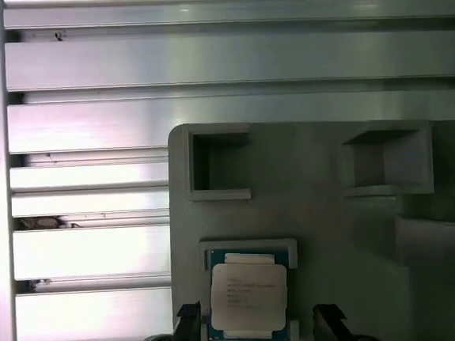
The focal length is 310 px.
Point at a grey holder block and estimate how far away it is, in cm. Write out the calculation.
Position in the image: (386, 154)
Edge pixels: (341, 160), (432, 156)
Apparent span = sqrt((432 - 341)^2 + (160 - 156)^2) = 91 px
Real span ≈ 5.1 cm
Depth = focal length * real span / apparent span = 310 * 5.1 / 91 = 17.4 cm
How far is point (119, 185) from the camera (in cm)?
19.8
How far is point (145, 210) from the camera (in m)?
0.20
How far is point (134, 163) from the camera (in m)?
0.20
